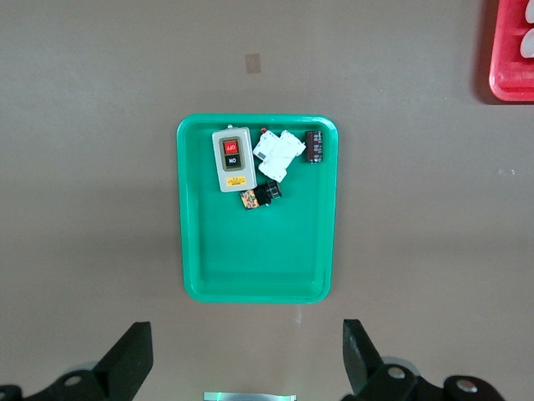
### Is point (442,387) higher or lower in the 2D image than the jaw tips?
lower

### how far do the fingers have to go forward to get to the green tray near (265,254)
428 mm

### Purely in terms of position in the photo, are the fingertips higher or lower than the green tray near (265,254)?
lower

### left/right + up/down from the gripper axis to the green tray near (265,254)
2 mm to the right / 68 mm down

